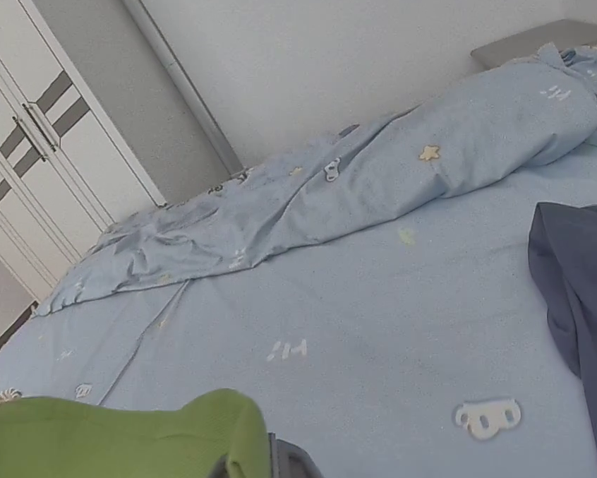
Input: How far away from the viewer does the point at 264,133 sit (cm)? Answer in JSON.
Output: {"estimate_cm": 166}
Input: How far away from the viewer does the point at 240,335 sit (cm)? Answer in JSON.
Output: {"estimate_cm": 48}
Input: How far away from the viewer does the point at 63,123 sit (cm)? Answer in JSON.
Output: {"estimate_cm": 123}
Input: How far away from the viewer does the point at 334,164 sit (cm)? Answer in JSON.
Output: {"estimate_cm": 67}
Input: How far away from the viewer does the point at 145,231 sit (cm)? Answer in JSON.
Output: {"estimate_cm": 95}
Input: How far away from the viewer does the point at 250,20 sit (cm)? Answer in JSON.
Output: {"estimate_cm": 139}
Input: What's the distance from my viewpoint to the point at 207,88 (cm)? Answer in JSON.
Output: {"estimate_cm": 159}
